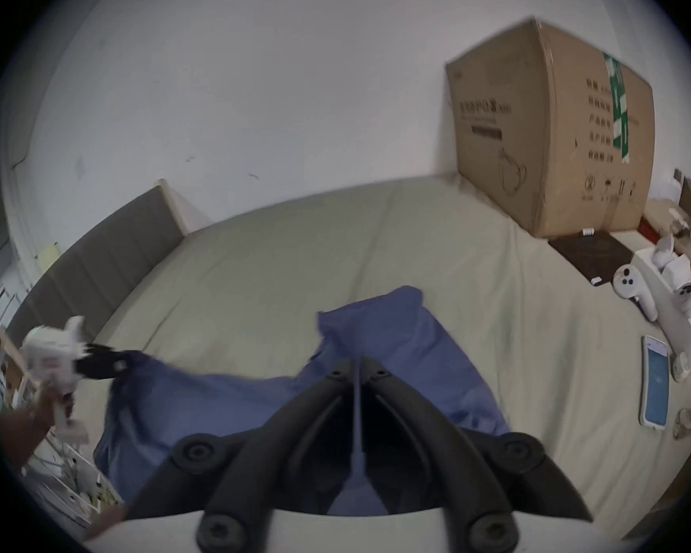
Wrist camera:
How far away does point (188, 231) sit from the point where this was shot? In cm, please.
I'd say 116.1 centimeters.
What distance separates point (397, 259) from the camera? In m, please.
That's 0.436 meters.
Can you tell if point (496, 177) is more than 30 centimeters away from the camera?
Yes
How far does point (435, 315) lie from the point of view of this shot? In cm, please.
Its depth is about 30.9 centimeters.
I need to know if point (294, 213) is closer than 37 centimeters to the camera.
No
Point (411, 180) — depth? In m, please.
I'd estimate 0.844 meters.
